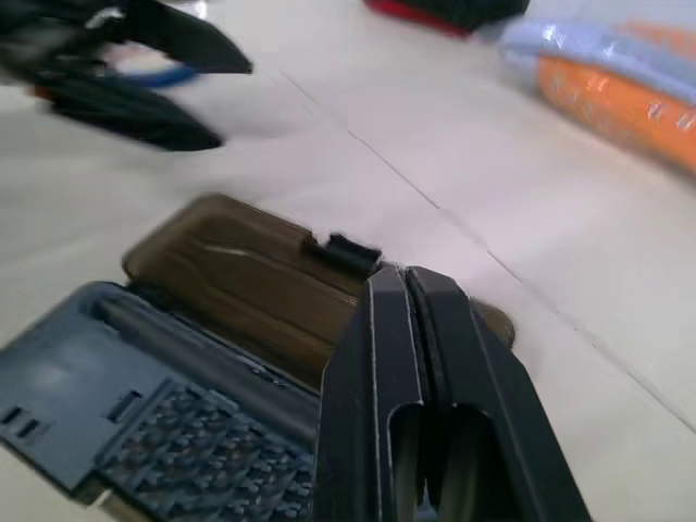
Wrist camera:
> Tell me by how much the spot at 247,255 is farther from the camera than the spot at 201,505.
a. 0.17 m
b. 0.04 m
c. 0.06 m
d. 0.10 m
d
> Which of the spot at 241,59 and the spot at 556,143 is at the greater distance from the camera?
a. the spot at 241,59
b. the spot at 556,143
b
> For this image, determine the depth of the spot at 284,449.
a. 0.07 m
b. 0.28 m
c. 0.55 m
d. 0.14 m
d
